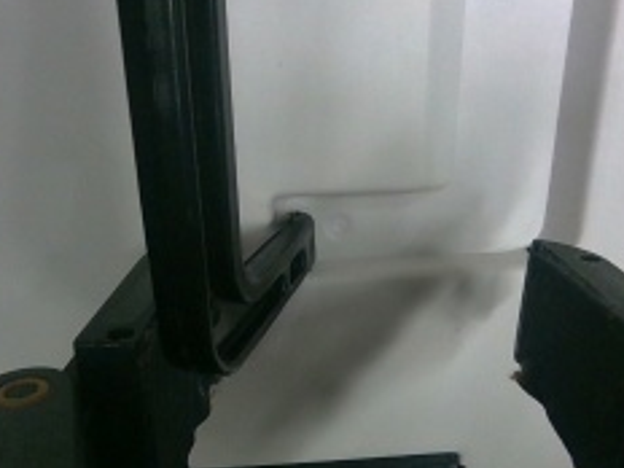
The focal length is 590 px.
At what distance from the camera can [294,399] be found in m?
0.125

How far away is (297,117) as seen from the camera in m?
0.108

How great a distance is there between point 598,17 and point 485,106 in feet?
0.080

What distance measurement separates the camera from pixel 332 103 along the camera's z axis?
108 mm

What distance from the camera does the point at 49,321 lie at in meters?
0.099

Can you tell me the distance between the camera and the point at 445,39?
0.348ft

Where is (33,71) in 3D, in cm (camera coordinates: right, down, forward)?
(-4.7, -2.8, 10.0)

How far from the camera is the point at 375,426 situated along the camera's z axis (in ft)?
0.421

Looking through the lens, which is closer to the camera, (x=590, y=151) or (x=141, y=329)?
(x=141, y=329)

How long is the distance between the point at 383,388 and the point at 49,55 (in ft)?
0.299

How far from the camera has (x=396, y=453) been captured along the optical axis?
13.0 centimetres

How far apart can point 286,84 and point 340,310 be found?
4.6 cm

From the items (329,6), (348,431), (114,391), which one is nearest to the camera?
(114,391)

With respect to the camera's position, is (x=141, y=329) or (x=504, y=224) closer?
(x=141, y=329)

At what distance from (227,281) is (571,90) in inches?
3.02

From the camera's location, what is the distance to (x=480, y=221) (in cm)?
11.7

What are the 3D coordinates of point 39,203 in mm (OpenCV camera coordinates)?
(-50, -6, 107)

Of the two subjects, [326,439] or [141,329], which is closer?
[141,329]

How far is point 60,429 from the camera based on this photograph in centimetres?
6.2

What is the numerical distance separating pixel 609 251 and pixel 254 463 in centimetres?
8.9

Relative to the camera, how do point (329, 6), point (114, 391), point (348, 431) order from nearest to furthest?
point (114, 391) → point (329, 6) → point (348, 431)

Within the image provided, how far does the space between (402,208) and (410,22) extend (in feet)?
0.111

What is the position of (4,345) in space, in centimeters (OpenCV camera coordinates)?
(-6.0, 2.2, 11.3)
